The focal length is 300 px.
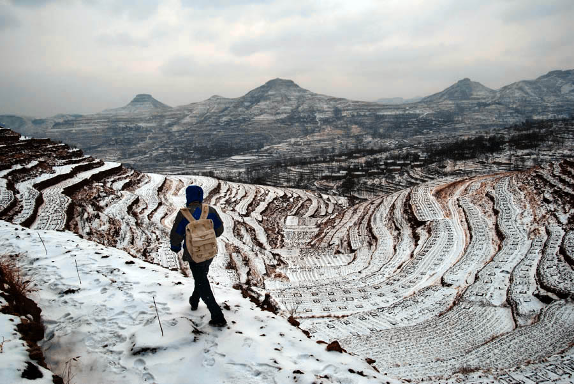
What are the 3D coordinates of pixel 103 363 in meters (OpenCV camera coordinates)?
(-2.44, 2.28, 4.01)

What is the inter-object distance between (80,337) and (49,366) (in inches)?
21.0

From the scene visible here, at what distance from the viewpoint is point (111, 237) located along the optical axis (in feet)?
57.4

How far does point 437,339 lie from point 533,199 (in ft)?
73.6

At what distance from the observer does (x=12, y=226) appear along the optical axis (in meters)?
9.62

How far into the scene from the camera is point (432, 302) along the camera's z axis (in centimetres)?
1325

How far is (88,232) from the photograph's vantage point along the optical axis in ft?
54.9

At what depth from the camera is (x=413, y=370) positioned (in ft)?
26.3

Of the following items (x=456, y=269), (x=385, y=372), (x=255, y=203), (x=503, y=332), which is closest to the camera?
(x=385, y=372)

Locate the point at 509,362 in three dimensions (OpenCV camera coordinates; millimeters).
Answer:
(6095, 4678, 8273)

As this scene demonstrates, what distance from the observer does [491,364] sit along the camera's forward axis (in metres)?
8.21

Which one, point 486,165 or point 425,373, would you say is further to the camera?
point 486,165

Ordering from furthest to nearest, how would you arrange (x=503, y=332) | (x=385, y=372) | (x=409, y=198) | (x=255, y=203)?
(x=255, y=203) > (x=409, y=198) > (x=503, y=332) > (x=385, y=372)

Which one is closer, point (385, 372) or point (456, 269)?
point (385, 372)

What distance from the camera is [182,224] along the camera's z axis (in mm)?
4613

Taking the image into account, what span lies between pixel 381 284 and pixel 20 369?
15069 millimetres

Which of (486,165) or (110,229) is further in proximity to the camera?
(486,165)

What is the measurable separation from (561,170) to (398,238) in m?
19.1

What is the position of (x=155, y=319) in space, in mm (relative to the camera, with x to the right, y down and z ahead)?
(-2159, 2096, 4945)

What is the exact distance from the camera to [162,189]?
37125 millimetres

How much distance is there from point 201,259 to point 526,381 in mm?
8290

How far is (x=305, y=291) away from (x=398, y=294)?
4.45 metres

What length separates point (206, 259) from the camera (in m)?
4.50
